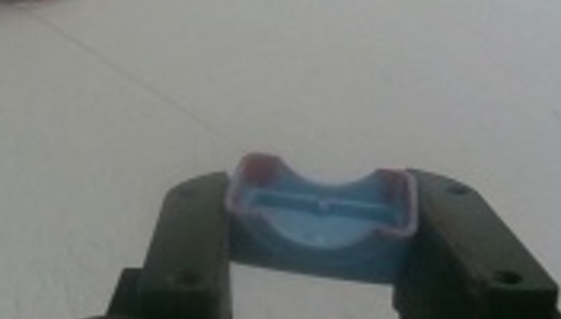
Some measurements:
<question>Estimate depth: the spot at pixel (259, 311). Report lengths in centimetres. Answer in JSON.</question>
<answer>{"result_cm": 15.9}</answer>
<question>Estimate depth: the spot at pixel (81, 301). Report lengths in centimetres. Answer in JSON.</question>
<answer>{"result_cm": 15.4}</answer>
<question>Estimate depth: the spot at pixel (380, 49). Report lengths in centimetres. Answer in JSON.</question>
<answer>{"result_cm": 24.1}</answer>
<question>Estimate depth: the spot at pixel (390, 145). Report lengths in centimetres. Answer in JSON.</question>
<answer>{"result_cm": 20.7}</answer>
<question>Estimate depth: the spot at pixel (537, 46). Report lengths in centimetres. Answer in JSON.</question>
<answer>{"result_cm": 25.8}</answer>
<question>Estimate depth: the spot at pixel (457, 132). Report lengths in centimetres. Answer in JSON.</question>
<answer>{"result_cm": 21.6}</answer>
